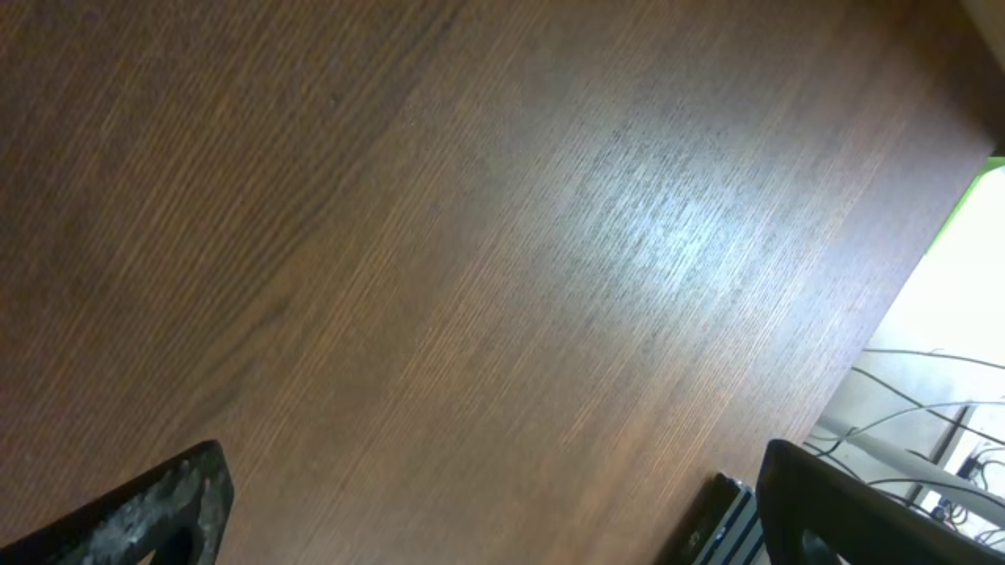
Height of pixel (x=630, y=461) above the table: 0.0 centimetres
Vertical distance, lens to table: 25.6 centimetres
